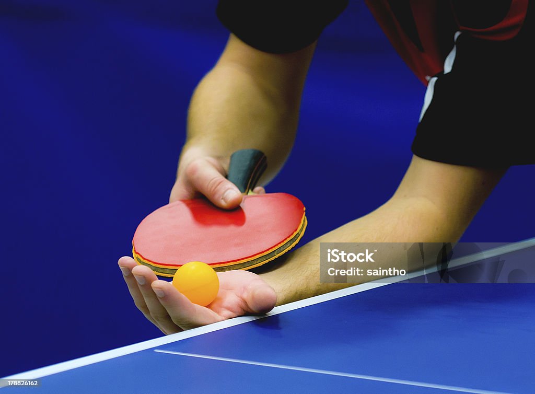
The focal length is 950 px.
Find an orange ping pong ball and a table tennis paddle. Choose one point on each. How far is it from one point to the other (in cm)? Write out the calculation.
Orange ping pong ball: at (197, 282), depth ≈ 77.5 cm
Table tennis paddle: at (222, 226), depth ≈ 91.9 cm
Difference in the image plane ≈ 4.4 cm
Depth difference = 91.9 - 77.5 = 14.4 cm
Straight-line distance = sqrt(difference in the image plane^2 + depth difference^2) = sqrt(4.4^2 + 14.4^2) = 15.1 cm
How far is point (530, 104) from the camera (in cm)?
95.7
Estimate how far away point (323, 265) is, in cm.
93.1
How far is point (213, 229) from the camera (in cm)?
91.5
